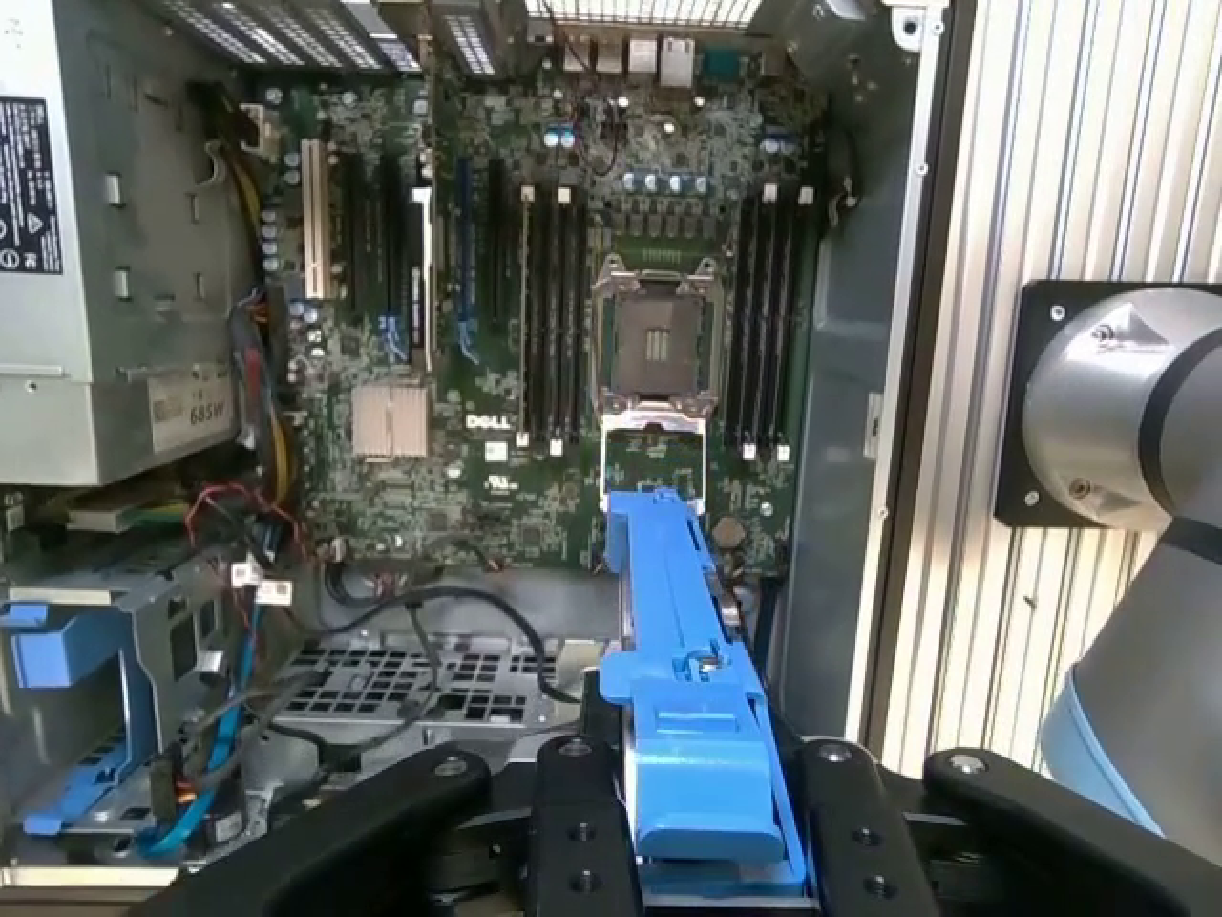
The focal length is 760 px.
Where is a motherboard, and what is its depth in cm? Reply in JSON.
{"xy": [541, 277], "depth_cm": 44.5}
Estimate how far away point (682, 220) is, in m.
0.439
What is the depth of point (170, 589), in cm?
37.1
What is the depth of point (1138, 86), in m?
0.454
